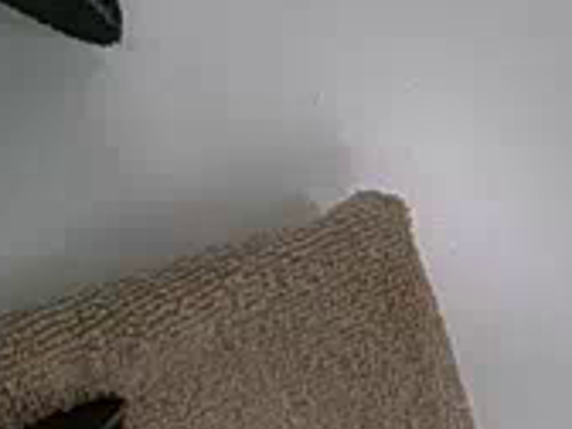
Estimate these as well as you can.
**Work out how far the spot at pixel x=25, y=148 is from the camera's viewpoint. Report lengths in centimetres.**
around 17.8 cm

**How much distance separates the camera from the spot at pixel x=539, y=389 in centimetres?**
around 28.2 cm

**Find the distance between the spot at pixel x=165, y=376 and the camera. Report lengths in centimetres.**
around 18.7 cm

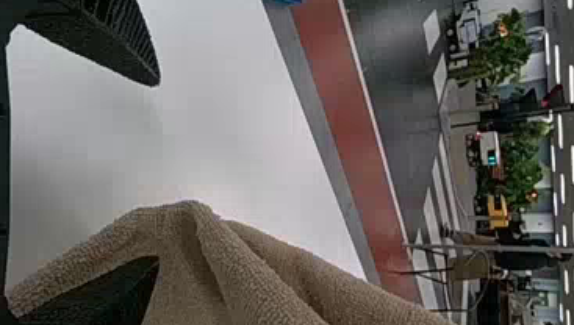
**Work out how far the spot at pixel x=22, y=128 is from the camera's viewpoint. Report lengths in centimetres.**
around 17.8 cm

**How much distance separates the camera from the spot at pixel x=432, y=282 in centimetres?**
around 407.0 cm

**Find the distance between the spot at pixel x=321, y=32 and the camera. Report lengths in centimetres.**
around 247.4 cm

